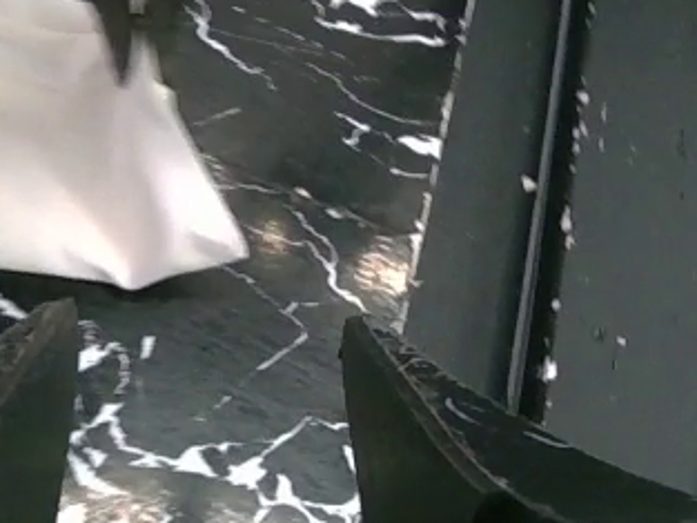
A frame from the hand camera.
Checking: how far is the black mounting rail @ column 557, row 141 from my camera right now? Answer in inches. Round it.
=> 12
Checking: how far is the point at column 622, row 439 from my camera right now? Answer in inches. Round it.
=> 10
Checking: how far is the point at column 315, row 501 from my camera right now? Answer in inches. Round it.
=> 9
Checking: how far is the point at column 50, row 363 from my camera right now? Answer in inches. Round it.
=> 5
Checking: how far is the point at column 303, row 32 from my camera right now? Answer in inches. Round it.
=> 11
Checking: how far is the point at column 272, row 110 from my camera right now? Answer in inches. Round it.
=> 10
